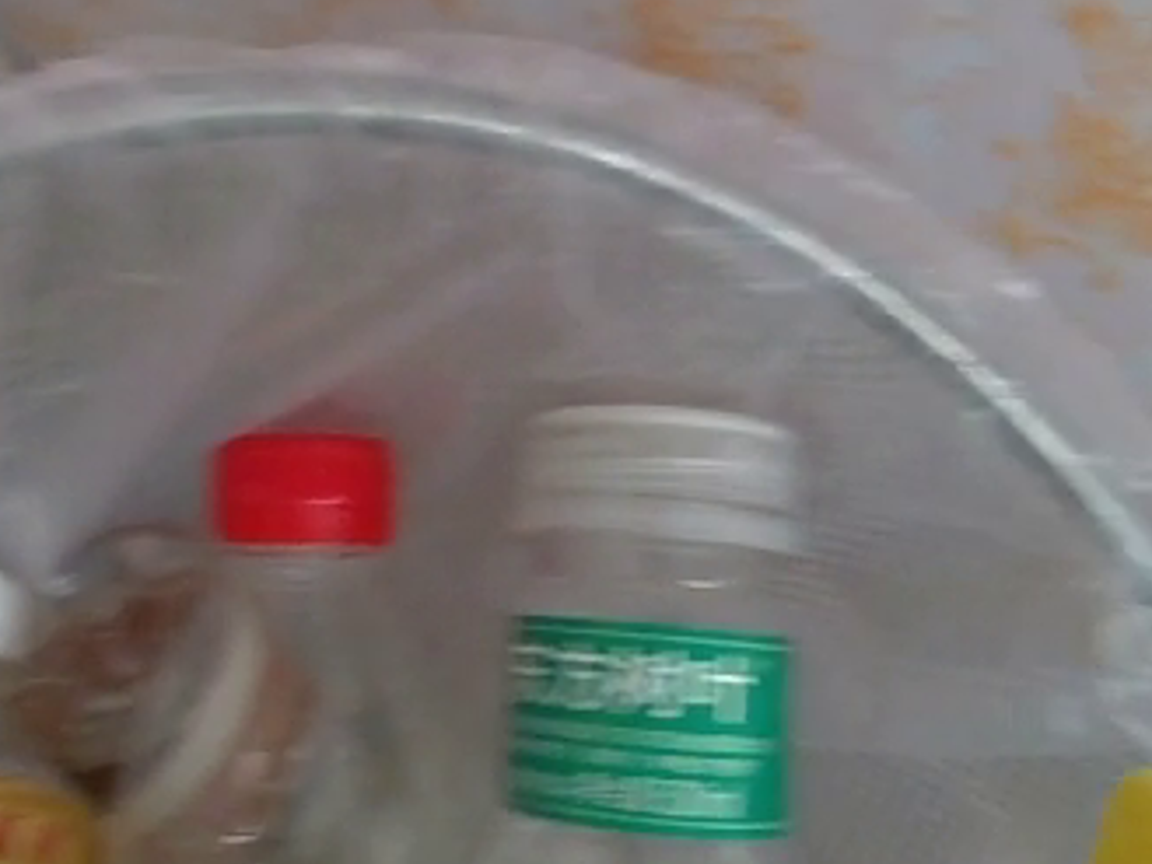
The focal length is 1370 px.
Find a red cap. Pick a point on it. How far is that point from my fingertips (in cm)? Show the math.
Where the fingertips would meet: pixel (415, 831), depth ≈ 9.3 cm
Red cap: pixel (281, 487), depth ≈ 22.4 cm
Ahead = object depth - fingertip depth = 22.4 - 9.3 = 13.1 cm
Right of the fingertips ≈ -2.1 cm
Down from the fingertips ≈ -0.7 cm
Distance = √(ahead² + right² + down²) = √(13.1² + (-2.1)² + (-0.7)²) = 13.3 cm
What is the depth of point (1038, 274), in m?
0.257
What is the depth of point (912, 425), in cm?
19.1
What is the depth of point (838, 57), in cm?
26.7
